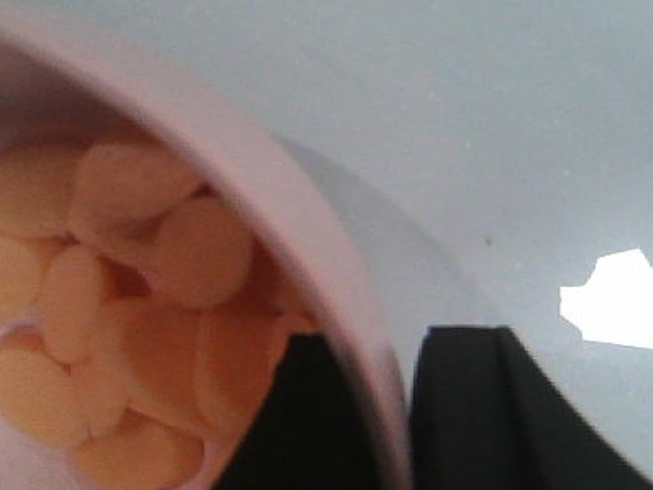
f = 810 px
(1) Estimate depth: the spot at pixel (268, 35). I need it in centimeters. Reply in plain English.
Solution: The camera sees the spot at pixel (268, 35) at a depth of 15.3 centimeters.
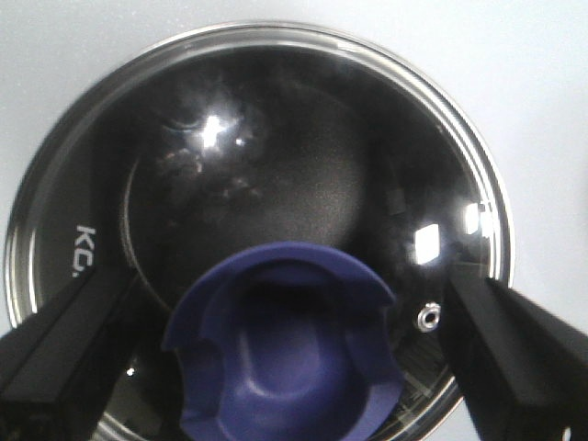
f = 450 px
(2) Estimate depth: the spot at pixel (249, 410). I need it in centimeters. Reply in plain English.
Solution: The camera sees the spot at pixel (249, 410) at a depth of 11.4 centimeters.
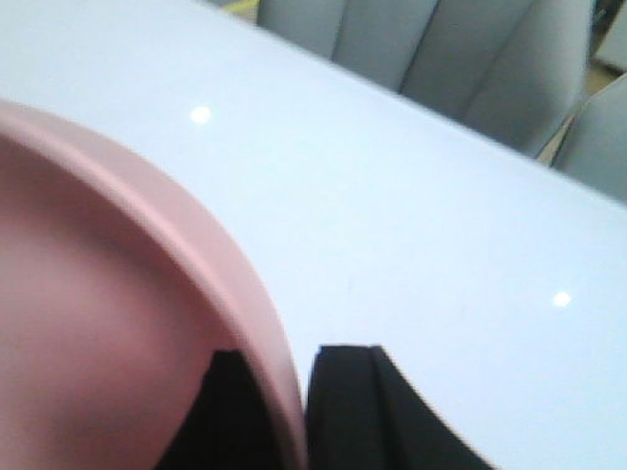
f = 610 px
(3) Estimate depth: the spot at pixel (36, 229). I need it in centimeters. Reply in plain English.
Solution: The camera sees the spot at pixel (36, 229) at a depth of 13.3 centimeters.
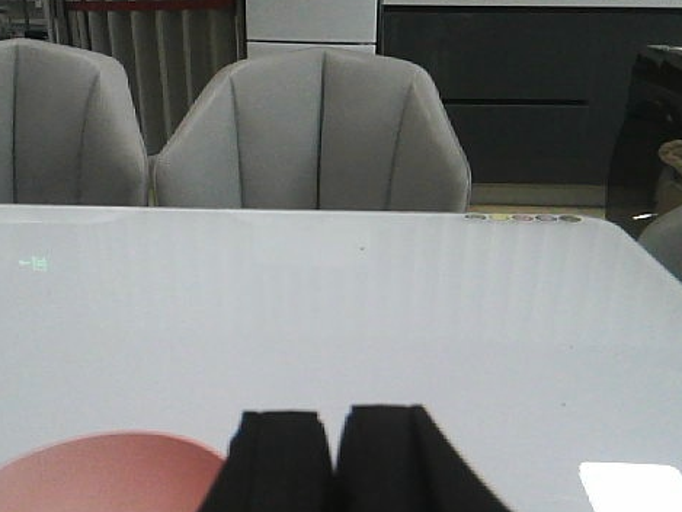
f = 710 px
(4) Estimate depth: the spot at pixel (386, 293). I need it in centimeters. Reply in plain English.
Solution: The camera sees the spot at pixel (386, 293) at a depth of 66.4 centimeters.
